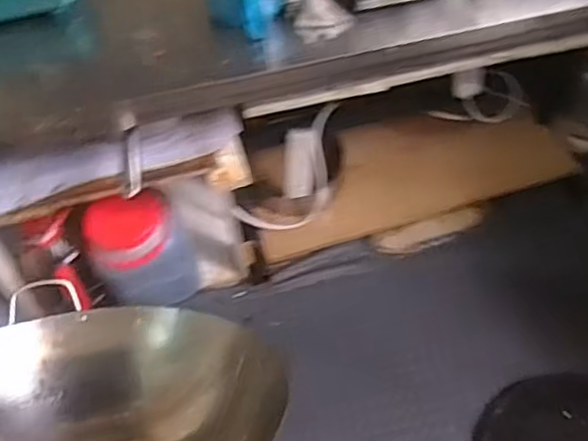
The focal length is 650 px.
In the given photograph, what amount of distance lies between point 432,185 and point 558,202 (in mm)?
300

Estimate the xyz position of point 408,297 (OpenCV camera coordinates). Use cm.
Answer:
(27.7, 18.4, 157.4)

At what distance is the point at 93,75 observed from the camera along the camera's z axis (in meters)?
0.964

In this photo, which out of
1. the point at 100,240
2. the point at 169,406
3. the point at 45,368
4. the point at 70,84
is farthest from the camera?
the point at 100,240

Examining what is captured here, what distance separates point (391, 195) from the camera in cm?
160.2

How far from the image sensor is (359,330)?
1536 millimetres

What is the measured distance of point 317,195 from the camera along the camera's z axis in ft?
5.166

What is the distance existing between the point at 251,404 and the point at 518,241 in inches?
43.31

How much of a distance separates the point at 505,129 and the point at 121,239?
3.069ft

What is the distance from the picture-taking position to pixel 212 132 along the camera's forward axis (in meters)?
1.168

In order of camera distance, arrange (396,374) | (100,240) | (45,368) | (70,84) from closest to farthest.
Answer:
(45,368) < (70,84) < (100,240) < (396,374)

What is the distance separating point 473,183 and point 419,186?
0.431 feet

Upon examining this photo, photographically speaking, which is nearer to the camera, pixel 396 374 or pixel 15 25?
pixel 15 25

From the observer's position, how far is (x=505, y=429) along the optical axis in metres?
1.275

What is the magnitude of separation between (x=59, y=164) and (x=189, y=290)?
456 mm

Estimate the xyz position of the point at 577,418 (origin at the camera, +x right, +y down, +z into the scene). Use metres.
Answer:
(0.554, 0.386, 1.279)

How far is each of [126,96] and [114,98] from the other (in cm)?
1.8

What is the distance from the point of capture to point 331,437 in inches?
52.85

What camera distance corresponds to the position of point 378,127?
5.199 ft

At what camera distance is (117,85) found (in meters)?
0.984

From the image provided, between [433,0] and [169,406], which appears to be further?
[433,0]

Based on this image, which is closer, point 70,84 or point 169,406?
point 169,406

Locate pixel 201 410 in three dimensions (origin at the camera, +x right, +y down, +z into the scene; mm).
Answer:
(-91, 188, 651)
